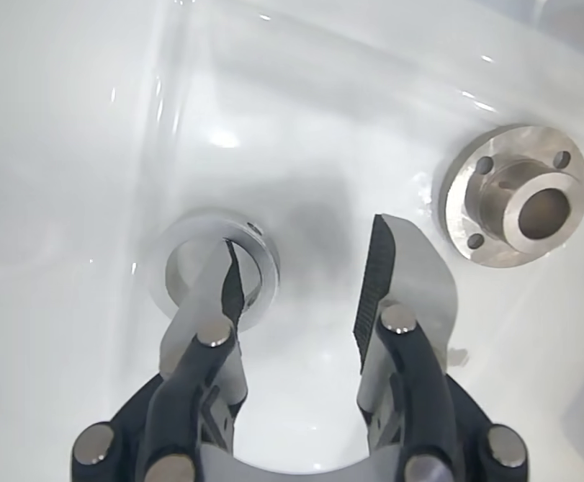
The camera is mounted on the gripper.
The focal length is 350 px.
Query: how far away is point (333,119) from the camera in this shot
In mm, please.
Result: 131 millimeters
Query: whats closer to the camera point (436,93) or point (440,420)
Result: point (440,420)
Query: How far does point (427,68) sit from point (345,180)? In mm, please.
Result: 53 millimeters
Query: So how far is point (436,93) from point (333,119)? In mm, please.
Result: 41 millimeters
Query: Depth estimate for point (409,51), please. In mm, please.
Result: 120 millimeters
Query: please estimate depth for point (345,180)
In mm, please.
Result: 141 millimeters
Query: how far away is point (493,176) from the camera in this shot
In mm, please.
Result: 135 millimeters
